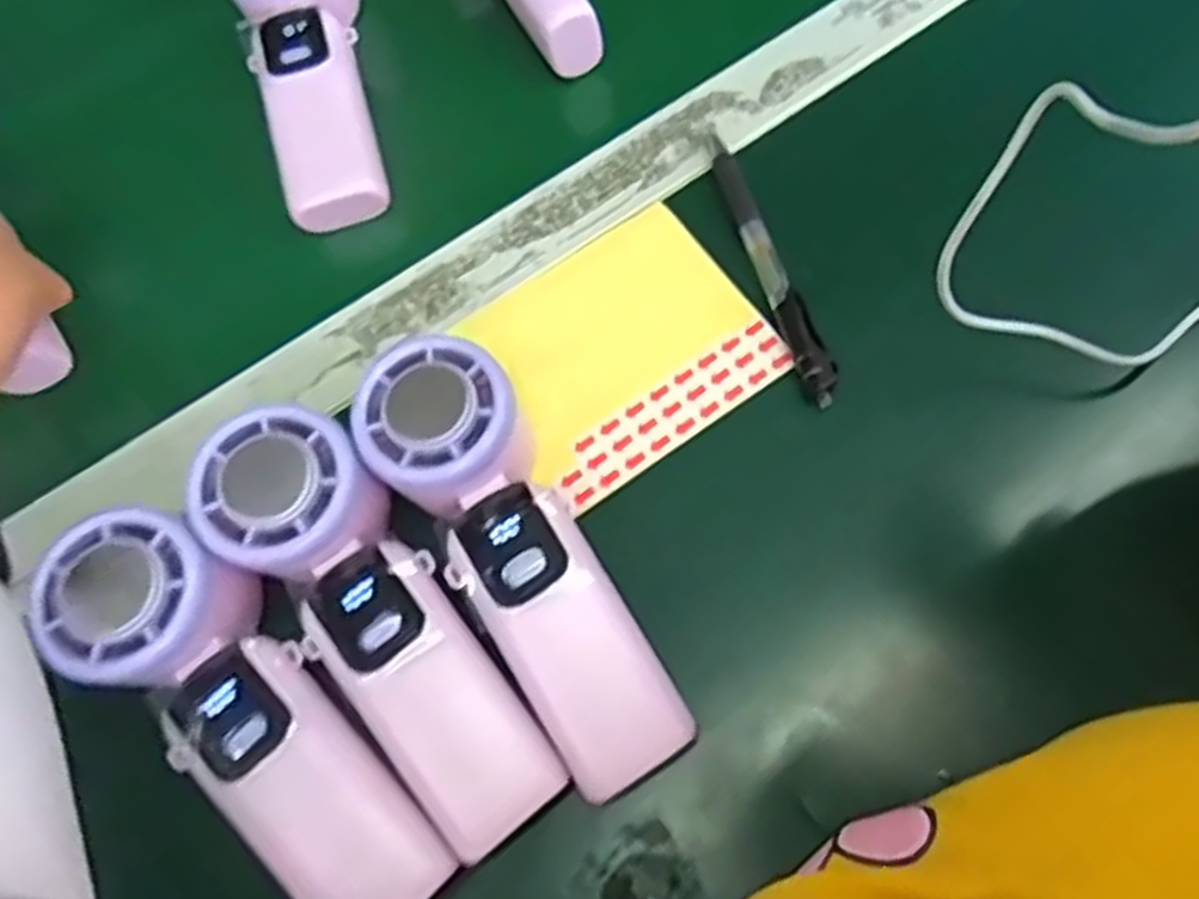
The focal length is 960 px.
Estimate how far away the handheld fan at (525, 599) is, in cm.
34.5
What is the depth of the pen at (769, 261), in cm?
41.0
